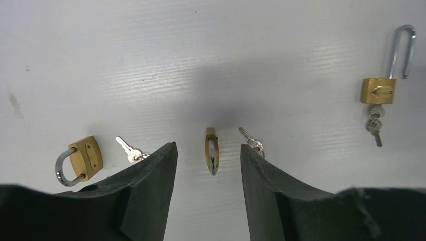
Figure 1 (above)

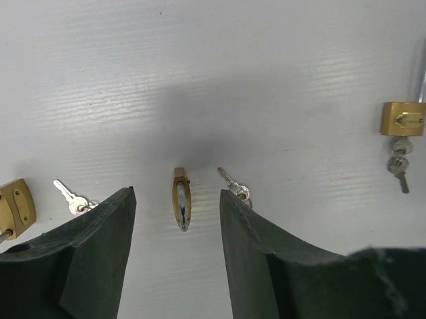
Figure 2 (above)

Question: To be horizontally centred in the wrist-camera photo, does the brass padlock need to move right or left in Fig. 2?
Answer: right

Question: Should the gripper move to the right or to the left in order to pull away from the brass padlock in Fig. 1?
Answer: right

